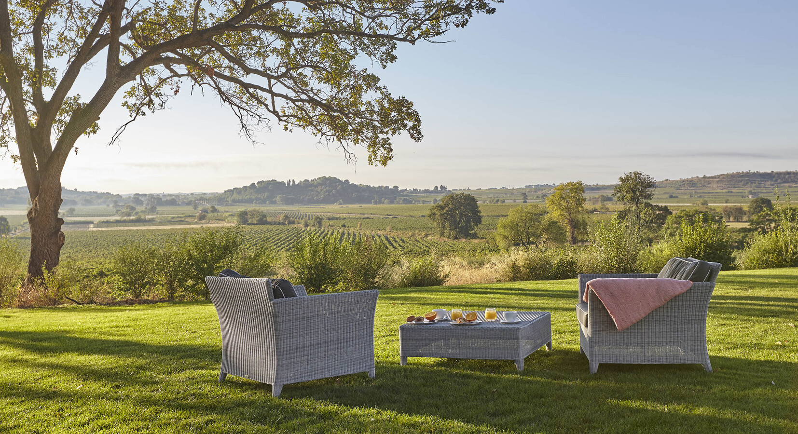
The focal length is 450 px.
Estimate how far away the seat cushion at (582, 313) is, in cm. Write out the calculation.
Opposite edges: (583, 302), (583, 326)
Actual size ≈ 22.8 cm
Size in pixels = 326 − 302 = 24 px
Depth = focal length × actual size / size in pixels = 450 × 22.8 / 24 = 427.5 cm
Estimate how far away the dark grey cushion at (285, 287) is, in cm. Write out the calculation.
Opposite edges: (272, 289), (294, 289)
Actual size ≈ 16.6 cm
Size in pixels = 294 − 272 = 22 px
Depth = focal length × actual size / size in pixels = 450 × 16.6 / 22 = 339.5 cm
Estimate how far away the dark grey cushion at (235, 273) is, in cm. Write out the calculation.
Opposite edges: (218, 275), (249, 277)
Actual size ≈ 25.4 cm
Size in pixels = √((249 − 218)² + (277 − 275)²) = 31 px
Depth = focal length × actual size / size in pixels = 450 × 25.4 / 31 = 368.7 cm
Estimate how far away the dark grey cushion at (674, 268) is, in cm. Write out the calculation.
Opposite edges: (657, 277), (695, 261)
Actual size ≈ 37.5 cm
Size in pixels = √((695 − 657)² + (277 − 261)²) = 41 px
Depth = focal length × actual size / size in pixels = 450 × 37.5 / 41 = 411.6 cm
